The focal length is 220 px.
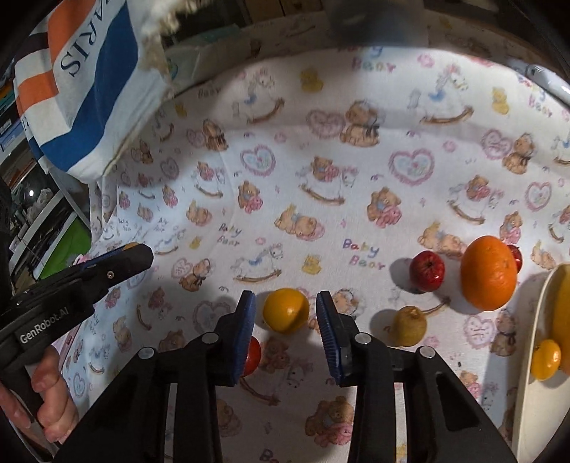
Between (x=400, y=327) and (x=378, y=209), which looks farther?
(x=378, y=209)

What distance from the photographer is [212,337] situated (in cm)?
7.6

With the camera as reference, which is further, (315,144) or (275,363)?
(315,144)

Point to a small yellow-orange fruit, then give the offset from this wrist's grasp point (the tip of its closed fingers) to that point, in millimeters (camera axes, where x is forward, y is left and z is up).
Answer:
(286, 311), offset (-8, 0, -4)

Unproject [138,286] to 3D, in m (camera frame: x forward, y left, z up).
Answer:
(0.202, 0.165, -0.052)

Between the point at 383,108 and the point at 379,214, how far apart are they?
87 millimetres

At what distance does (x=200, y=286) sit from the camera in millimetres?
181

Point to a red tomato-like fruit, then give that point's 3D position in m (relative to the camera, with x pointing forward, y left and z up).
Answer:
(254, 356), at (0.116, 0.018, -0.069)

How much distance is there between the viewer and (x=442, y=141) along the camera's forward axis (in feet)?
0.36

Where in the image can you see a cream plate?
(534, 392)

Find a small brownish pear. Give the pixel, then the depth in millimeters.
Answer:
[410,326], 100 millimeters

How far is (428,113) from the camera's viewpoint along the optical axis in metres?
0.10

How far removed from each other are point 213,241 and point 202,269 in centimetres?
3.5

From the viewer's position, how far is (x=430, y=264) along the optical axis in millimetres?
118

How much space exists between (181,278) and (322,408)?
0.17m

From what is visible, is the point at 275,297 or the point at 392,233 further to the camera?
the point at 392,233

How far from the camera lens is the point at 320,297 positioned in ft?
0.37

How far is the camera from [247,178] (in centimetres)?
20.7

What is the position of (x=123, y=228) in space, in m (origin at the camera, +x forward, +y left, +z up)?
(0.326, 0.301, 0.021)

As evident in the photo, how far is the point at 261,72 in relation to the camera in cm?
12.3

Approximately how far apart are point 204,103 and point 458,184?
0.22 meters
